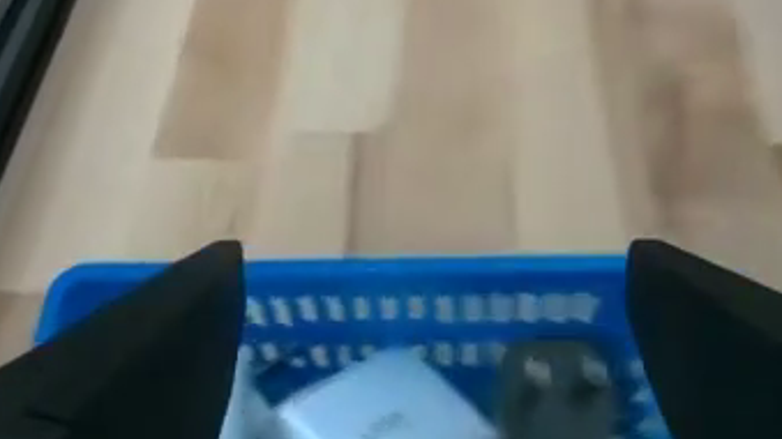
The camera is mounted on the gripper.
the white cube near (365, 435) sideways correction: Left 0.5 inches
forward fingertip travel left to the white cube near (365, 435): 1.5 inches
